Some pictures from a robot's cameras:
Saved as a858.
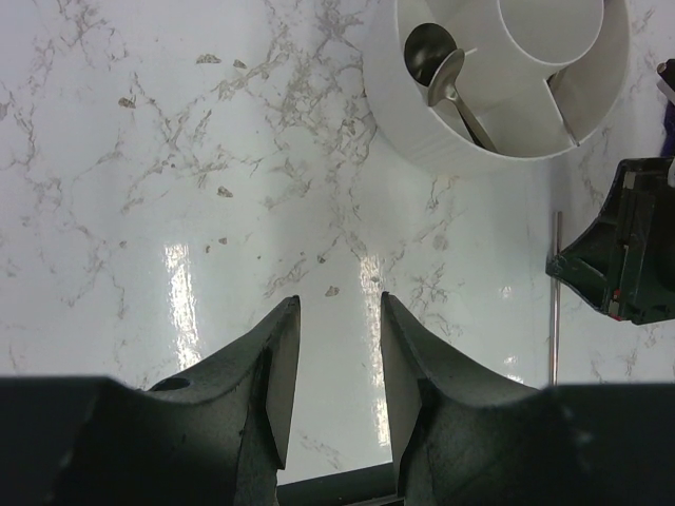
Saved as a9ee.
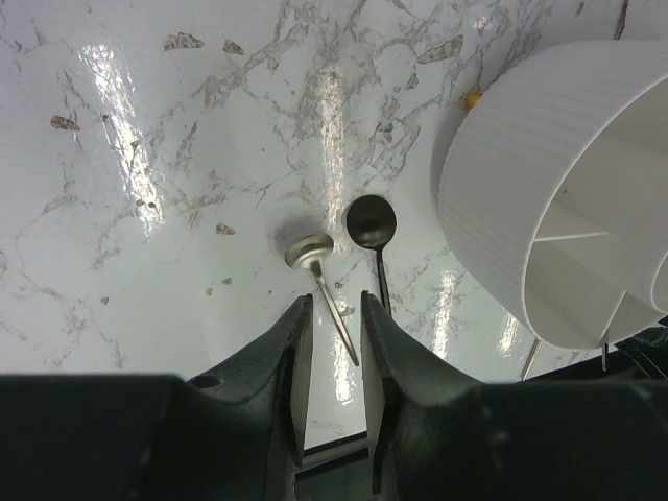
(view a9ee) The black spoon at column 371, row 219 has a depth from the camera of 9.5 in.
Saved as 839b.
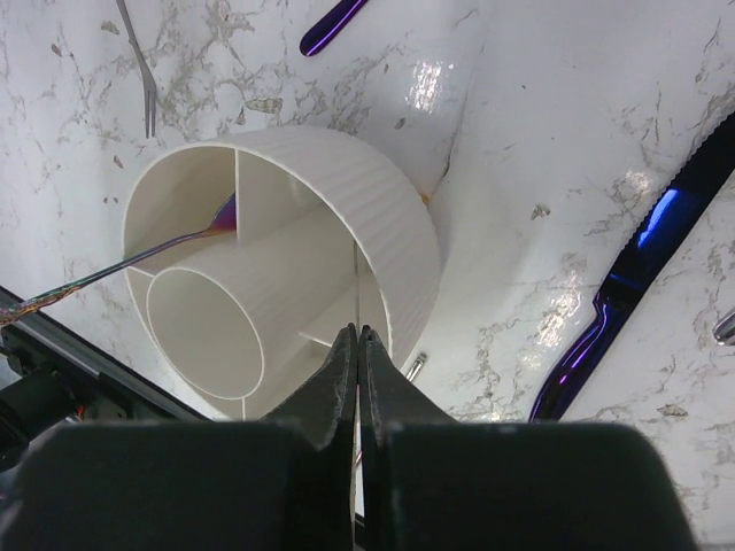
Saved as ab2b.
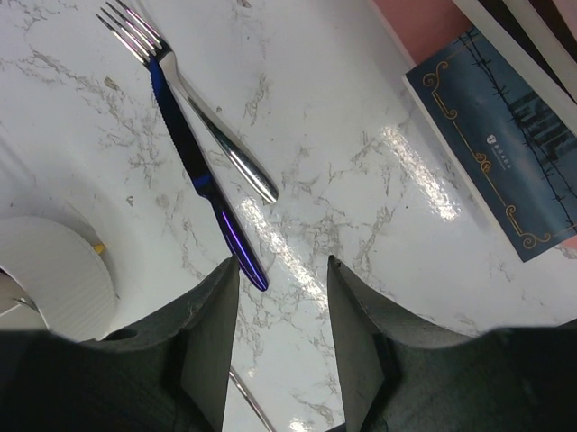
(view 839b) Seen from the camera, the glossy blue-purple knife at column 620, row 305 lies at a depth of 8.7 in.
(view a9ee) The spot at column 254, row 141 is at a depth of 8.1 in.
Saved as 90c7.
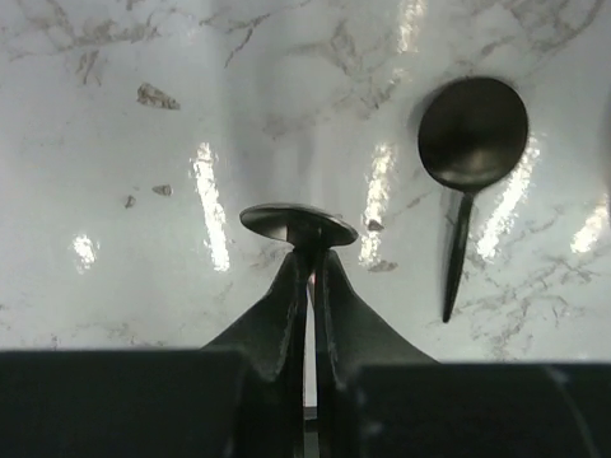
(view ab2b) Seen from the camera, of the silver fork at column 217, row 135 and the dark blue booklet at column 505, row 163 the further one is the silver fork.
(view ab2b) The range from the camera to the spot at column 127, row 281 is 13.6 in.
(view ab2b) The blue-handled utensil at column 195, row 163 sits 11.7 in from the camera.
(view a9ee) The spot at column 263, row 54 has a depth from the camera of 7.3 in.
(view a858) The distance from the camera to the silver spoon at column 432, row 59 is 8.4 in.
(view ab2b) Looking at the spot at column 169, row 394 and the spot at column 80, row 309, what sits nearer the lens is the spot at column 169, row 394.
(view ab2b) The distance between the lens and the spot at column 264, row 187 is 11.7 in.
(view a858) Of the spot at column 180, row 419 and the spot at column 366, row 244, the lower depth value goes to the spot at column 180, row 419.
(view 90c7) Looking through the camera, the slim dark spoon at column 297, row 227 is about 5.3 in away.
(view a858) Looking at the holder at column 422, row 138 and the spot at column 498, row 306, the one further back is the spot at column 498, row 306.
